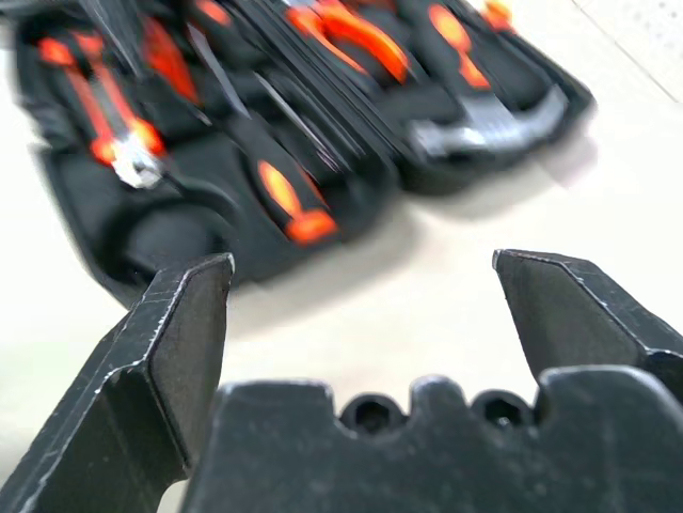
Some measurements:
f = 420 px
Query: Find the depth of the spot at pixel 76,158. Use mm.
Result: 205
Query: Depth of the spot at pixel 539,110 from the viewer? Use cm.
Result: 25.1
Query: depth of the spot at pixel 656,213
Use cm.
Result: 25.1
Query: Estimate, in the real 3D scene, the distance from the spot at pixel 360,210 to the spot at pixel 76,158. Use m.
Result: 0.141
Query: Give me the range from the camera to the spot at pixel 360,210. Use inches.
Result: 8.1
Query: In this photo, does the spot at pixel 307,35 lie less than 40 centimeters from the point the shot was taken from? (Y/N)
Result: Y
